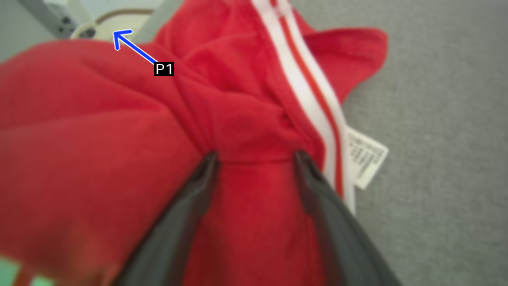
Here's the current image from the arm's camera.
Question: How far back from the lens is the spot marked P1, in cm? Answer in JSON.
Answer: {"estimate_cm": 49.0}

